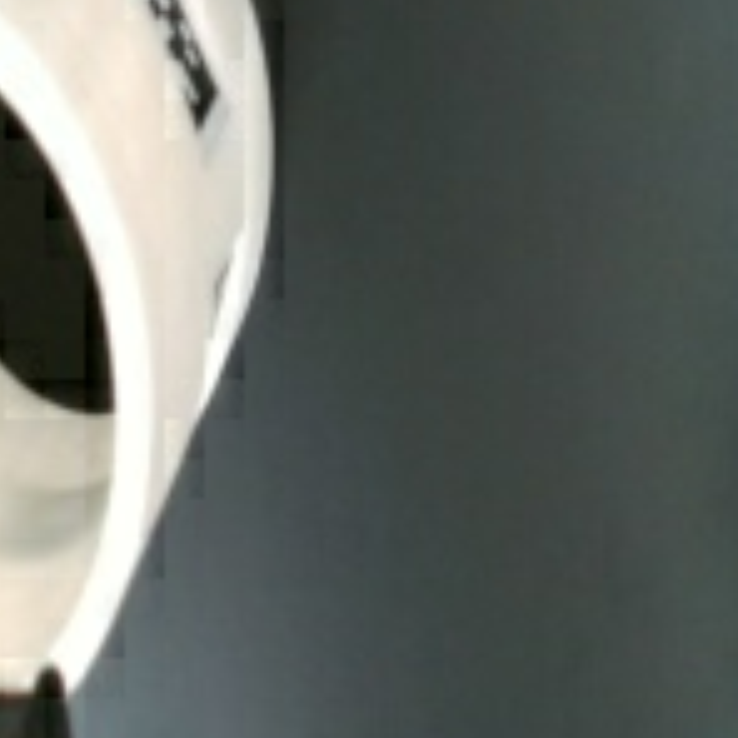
(1) Depth of point (x=436, y=326) from the viewer (millimetres)? Tell me briefly.
Solution: Close to 212 mm.
(2) Depth of point (x=376, y=256) from the viewer (millimetres)? Tell me briefly.
Solution: Close to 207 mm.
(3) Depth of point (x=431, y=341) from the viewer (millimetres)? Tell me briefly.
Solution: Close to 212 mm.
(4) Depth of point (x=560, y=546) from the viewer (millimetres)? Tell me briefly.
Solution: Close to 227 mm.
(5) Depth of point (x=336, y=316) from the viewer (millimetres)? Tell me briefly.
Solution: Close to 209 mm.
(6) Depth of point (x=42, y=201) from the viewer (millimetres)? Tell me briefly.
Solution: Close to 195 mm.
(7) please estimate depth for point (x=406, y=117)
In millimetres, please. Tell me briefly.
Solution: Approximately 201 mm.
(8) how far between point (x=406, y=117) and point (x=431, y=341)
In millimetres, please. Tell me briefly.
Solution: It's about 35 mm.
